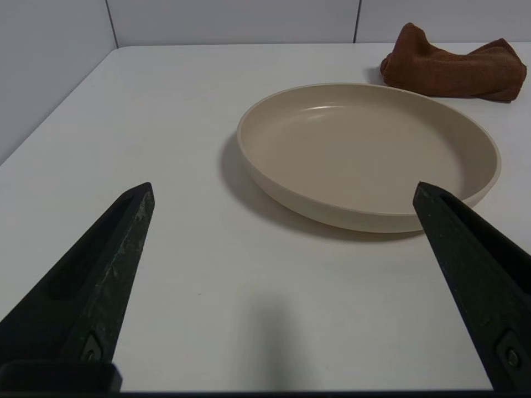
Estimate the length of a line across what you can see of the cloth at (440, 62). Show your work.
Physical span ≈ 15.1 cm
Edge pixels: (388, 54), (525, 77)
Span in the image = √((525 − 388)² + (77 − 54)²) = 139 px
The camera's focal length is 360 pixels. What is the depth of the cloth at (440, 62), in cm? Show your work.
Depth = focal length × physical span / span in the image = 360 × 15.1 / 139 = 39.1 cm
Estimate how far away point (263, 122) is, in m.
0.331
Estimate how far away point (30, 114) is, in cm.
37.9
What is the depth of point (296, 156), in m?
0.329
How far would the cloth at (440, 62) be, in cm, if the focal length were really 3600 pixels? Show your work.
Depth = focal length × physical span / span in the image = 3600 × 15.1 / 139 = 391.1 cm
